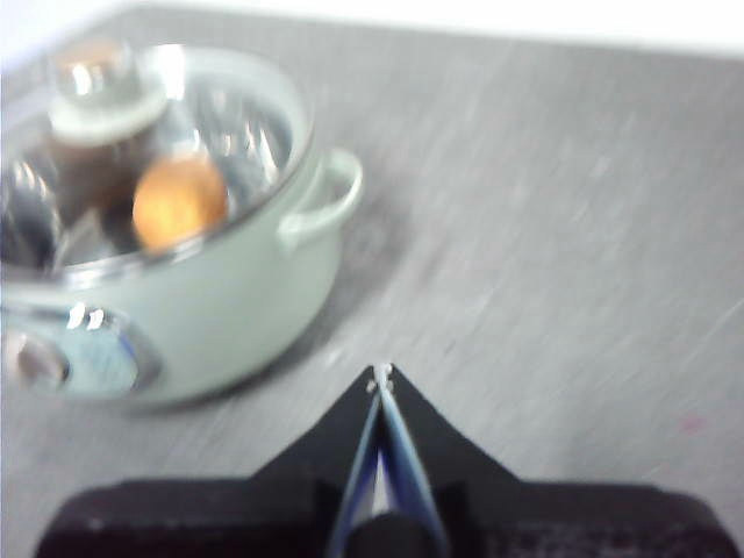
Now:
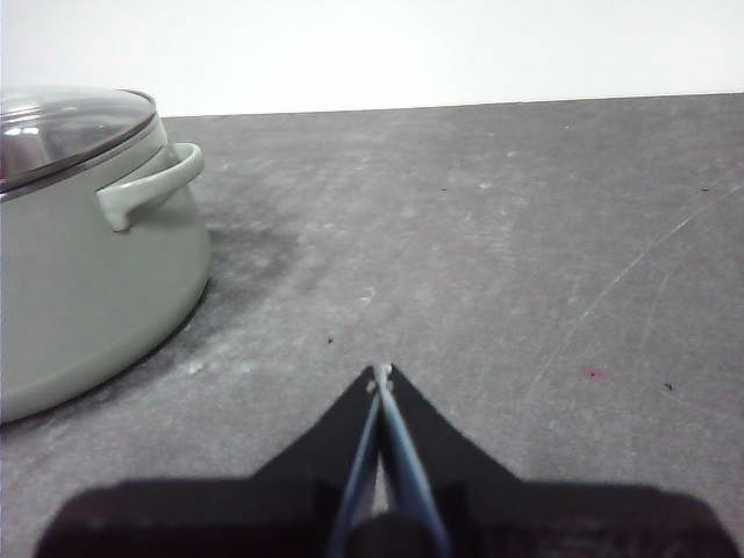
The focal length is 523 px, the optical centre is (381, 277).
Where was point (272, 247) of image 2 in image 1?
[388, 218]
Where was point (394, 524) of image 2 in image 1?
on the gripper
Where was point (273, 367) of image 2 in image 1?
[403, 367]
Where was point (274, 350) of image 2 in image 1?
[402, 348]
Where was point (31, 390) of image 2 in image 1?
[214, 383]
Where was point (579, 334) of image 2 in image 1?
[689, 372]
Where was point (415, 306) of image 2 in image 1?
[531, 315]
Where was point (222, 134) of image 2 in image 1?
[316, 49]
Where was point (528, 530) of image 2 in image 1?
on the gripper
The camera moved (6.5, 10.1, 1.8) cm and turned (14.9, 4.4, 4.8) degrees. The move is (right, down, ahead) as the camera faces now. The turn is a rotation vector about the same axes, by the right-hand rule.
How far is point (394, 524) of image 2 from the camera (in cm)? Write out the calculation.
In image 1: it moves with the camera, so can't triangulate
Estimated depth ≈ 10.3 cm
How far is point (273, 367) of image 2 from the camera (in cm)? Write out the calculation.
In image 1: (403, 367)
Lens distortion: small
Without the rotation = (403, 367) rotated by (-14.9, -4.4, -4.8) degrees = (377, 516)
Disparity in y = 516 - 367 = 149 px
Pixels from centre = 516 - 277 = 239 px
Depth = (focal length * move down - pixels from centre * move ahead) / disparity = (523 * 10.1 - 239 * 1.8) / 149 = (5282.3 - 430.2) / 149 = 4852.1 / 149 = 32.6 cm
